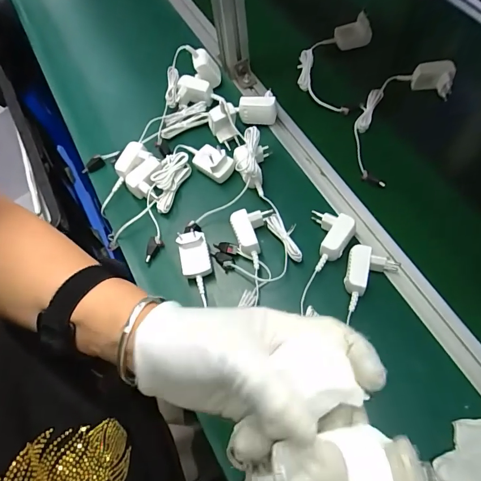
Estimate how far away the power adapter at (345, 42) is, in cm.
65.4
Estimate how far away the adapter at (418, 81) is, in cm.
59.6
